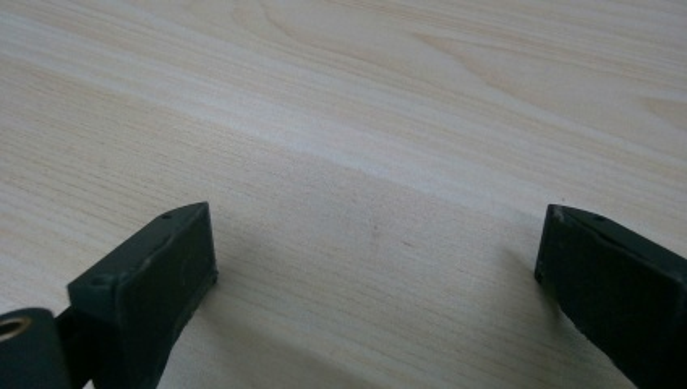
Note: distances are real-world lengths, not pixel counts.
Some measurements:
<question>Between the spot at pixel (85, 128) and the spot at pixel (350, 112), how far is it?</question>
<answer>approx. 95 millimetres</answer>
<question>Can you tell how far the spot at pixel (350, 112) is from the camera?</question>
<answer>approx. 127 millimetres</answer>
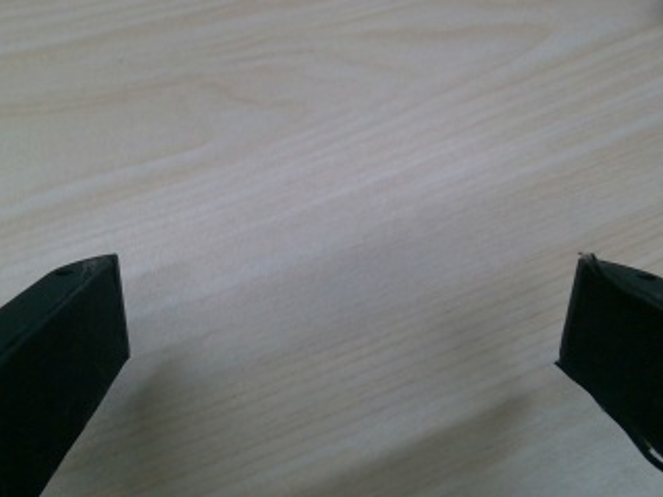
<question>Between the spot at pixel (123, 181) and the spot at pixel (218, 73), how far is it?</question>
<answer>approx. 50 millimetres</answer>
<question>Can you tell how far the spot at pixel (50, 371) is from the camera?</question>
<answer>approx. 64 millimetres</answer>
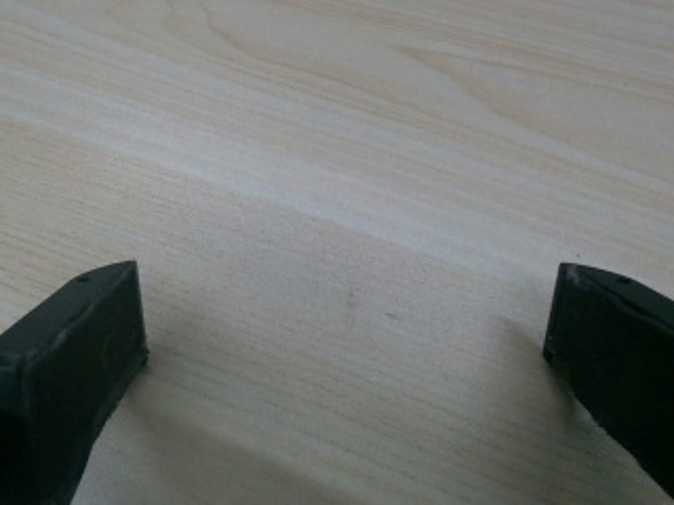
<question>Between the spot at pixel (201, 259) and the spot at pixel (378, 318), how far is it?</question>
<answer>approx. 45 millimetres</answer>
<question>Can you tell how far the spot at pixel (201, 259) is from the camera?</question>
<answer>approx. 110 millimetres</answer>
